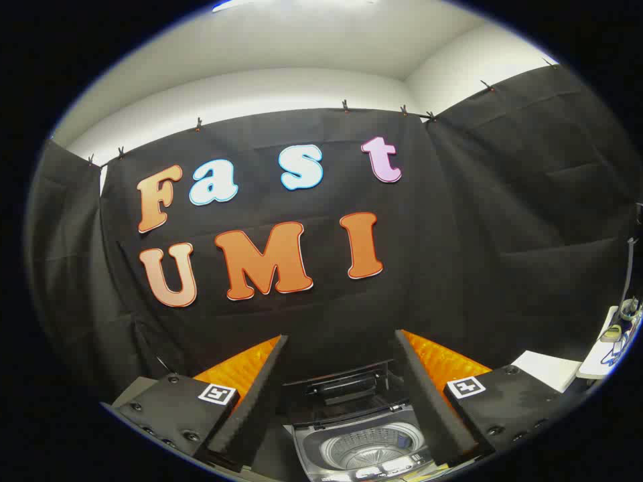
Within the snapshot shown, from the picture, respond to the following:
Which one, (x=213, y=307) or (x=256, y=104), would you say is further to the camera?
(x=256, y=104)

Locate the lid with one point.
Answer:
(337, 385)

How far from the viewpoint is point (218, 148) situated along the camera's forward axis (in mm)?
916

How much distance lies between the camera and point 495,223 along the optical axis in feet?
2.582

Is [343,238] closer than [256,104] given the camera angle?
Yes

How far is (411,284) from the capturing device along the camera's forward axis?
2.941ft

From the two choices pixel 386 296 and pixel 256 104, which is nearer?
pixel 386 296

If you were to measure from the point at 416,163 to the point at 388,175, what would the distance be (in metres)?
0.212

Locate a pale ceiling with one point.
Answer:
[308,47]

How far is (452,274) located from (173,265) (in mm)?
1305

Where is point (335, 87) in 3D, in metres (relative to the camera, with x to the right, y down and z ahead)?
(0.065, -1.202, 1.135)

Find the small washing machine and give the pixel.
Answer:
(368, 445)

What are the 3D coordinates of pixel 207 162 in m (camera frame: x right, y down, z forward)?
(-0.561, -0.440, 0.902)

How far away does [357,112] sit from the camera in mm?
1051

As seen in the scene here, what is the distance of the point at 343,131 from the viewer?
100.7cm

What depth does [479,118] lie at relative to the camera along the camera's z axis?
0.777 metres

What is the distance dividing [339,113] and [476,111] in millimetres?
796

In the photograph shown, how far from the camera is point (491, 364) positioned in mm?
698

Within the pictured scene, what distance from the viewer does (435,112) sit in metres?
1.156

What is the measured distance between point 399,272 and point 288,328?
54.9 cm
